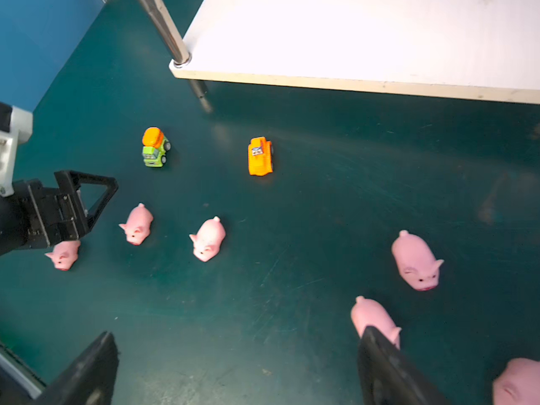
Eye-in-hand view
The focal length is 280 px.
Prompt: Tallying items from right to left across the image, does the corner pig at pixel (x=63, y=255) get tallied before the small pink plastic pig at pixel (x=527, y=390)?
Response: no

Prompt: If I crop a thin strip at a time from the left side, which of the small pink plastic pig at pixel (x=527, y=390) or the corner pig at pixel (x=63, y=255) stays in the picture longer?
Response: the small pink plastic pig

Prompt: Considering only the small pink plastic pig at pixel (x=527, y=390) and the corner pig at pixel (x=63, y=255), is the corner pig at pixel (x=63, y=255) in the foreground or the background?
Response: the background

